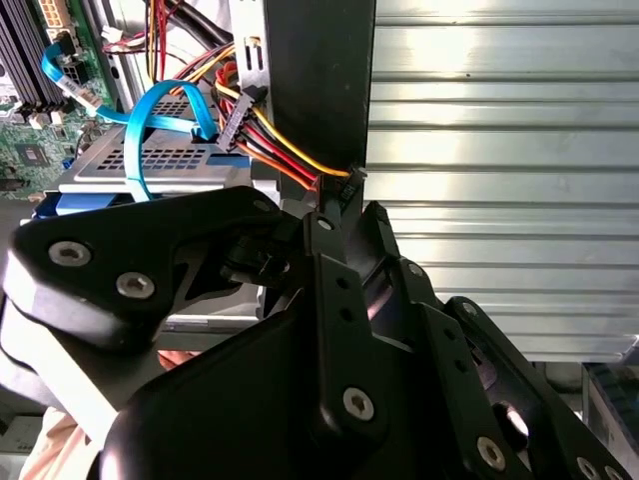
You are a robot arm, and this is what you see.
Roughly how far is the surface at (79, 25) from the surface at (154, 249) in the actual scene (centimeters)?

28.2 cm.

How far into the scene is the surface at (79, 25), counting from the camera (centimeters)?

27.5 cm.

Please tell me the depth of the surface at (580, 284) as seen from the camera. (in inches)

17.4 in.

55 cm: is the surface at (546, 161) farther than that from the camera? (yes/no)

No.

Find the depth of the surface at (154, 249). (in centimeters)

8.0 cm.

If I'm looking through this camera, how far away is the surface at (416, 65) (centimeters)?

30.1 cm.

